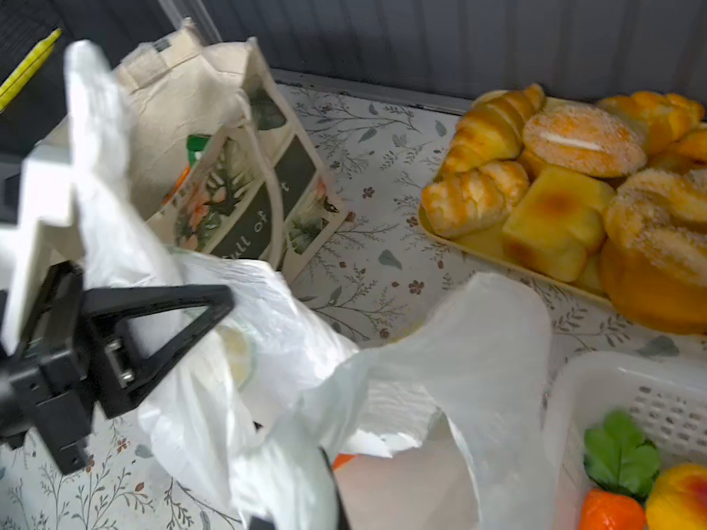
The surface at x=654, y=356 or the surface at x=33, y=422, farther from camera?
the surface at x=654, y=356
How far from the camera would you say the surface at x=40, y=55 is?
46.2 centimeters
Looking at this photo, what's the depth of the surface at x=476, y=214?
50.6 centimeters
From the surface at x=654, y=356, how far is the surface at x=488, y=165?
22.2 centimeters
The surface at x=525, y=37 is less than 100 centimeters from camera, true? Reply YES or NO.
YES
At what distance from the camera does the surface at x=488, y=165 appear?
52.0 centimeters
How far into the scene is the surface at x=608, y=149, counting from the camera?
45.5 centimeters
Length of the straight line joining the surface at x=525, y=37 and the surface at x=608, y=149?
16.9 centimeters
